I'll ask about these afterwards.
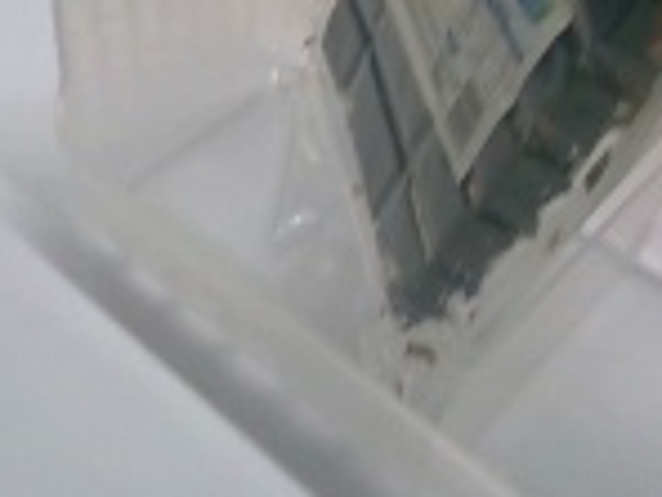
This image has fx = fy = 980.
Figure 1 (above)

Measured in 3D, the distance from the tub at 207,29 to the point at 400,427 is 17.5 centimeters.
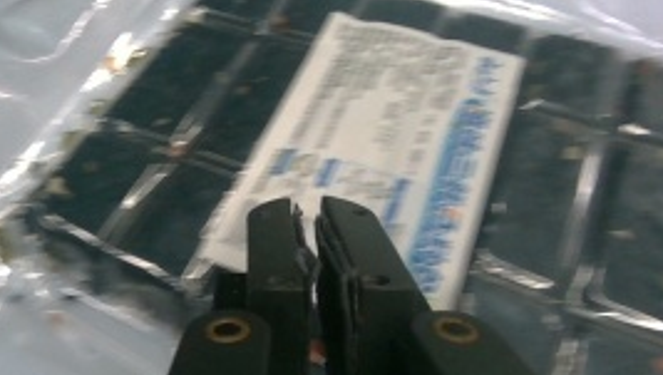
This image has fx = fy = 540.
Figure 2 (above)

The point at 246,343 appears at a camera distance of 6.4 centimeters.
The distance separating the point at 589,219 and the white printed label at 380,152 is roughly 5.4 centimeters.
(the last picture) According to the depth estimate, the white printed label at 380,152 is 14.8 centimeters from the camera.
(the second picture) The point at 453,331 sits 7.2 centimeters from the camera.
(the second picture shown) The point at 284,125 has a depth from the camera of 15.3 centimeters.
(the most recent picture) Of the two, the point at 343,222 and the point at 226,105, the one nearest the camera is the point at 343,222.
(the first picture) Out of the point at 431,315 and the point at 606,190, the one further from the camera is the point at 431,315.
